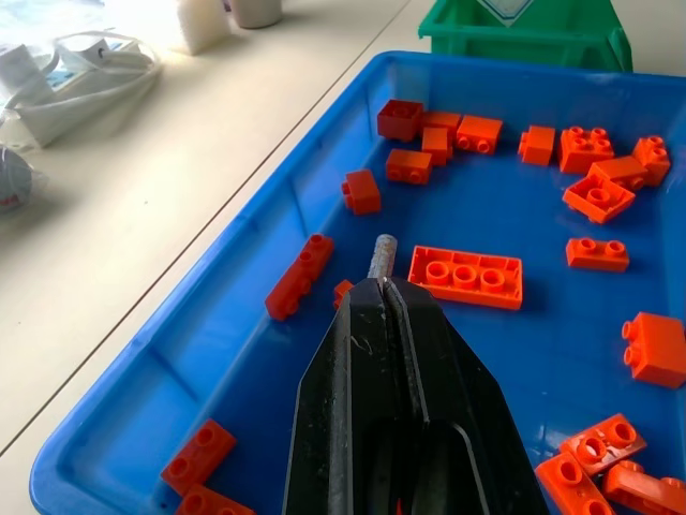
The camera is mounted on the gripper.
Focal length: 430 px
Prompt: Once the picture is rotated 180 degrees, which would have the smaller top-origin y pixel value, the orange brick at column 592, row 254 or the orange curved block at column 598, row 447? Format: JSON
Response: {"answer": "the orange curved block"}

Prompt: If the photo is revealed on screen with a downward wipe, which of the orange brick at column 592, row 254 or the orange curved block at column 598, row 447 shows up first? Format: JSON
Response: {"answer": "the orange brick"}

